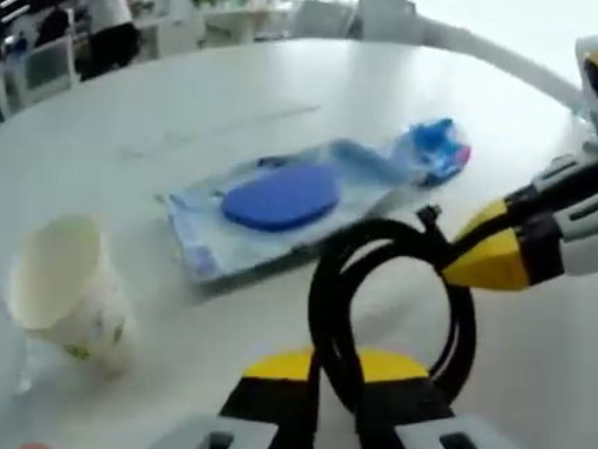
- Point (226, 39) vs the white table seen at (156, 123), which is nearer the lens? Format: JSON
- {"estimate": "white table seen at (156, 123)"}
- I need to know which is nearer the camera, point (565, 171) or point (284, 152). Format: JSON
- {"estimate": "point (565, 171)"}
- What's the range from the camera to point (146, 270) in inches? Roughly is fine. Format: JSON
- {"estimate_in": 8}
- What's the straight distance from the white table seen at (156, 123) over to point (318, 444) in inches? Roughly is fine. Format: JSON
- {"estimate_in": 17}
